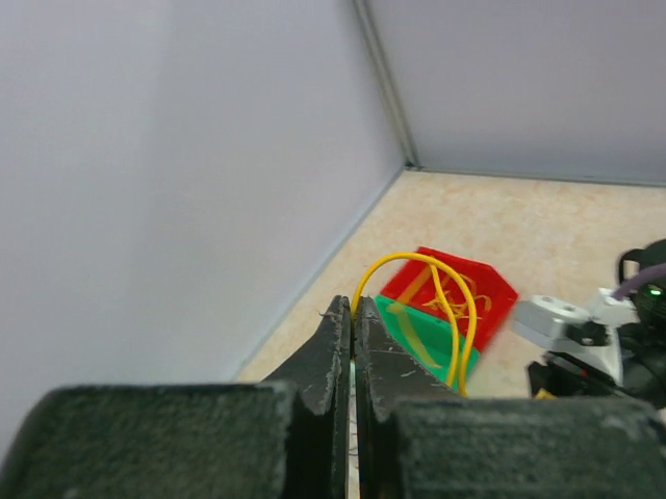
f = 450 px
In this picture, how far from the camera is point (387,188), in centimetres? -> 109.1
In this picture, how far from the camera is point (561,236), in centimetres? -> 77.3
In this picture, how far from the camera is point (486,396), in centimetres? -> 6.9
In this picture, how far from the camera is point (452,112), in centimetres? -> 100.0
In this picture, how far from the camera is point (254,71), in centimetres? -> 79.0
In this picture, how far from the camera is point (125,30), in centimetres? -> 63.2
